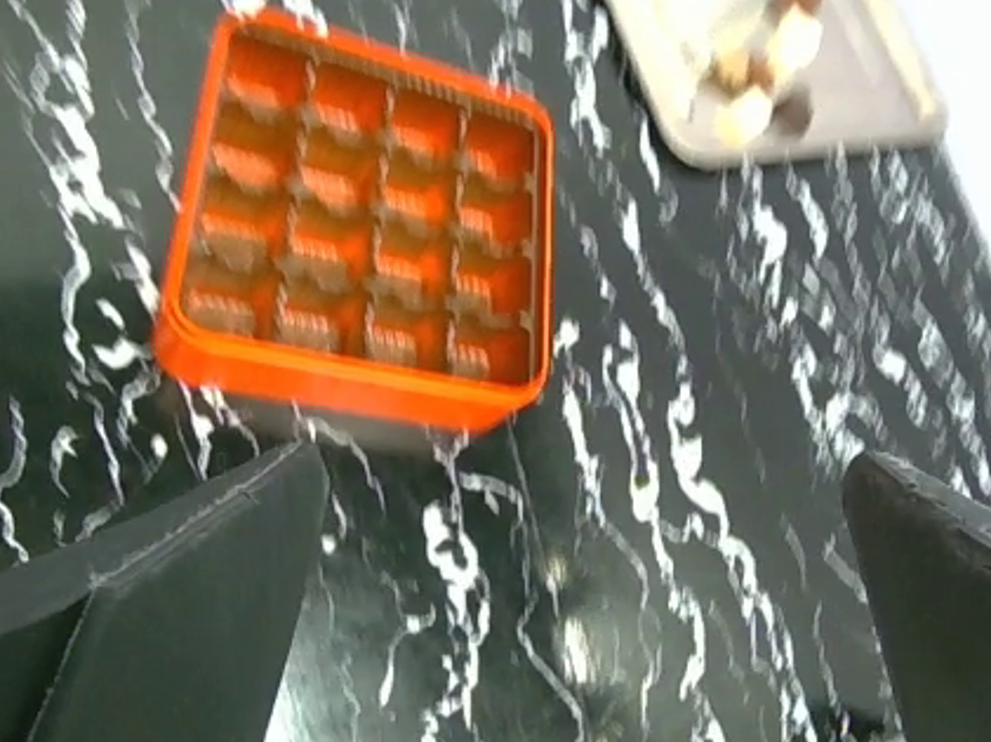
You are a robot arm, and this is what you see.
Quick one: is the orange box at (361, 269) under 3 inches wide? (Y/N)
N.
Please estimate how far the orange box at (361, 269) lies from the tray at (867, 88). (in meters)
Looks like 0.530 meters.
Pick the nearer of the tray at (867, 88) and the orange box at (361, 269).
Looks like the orange box.
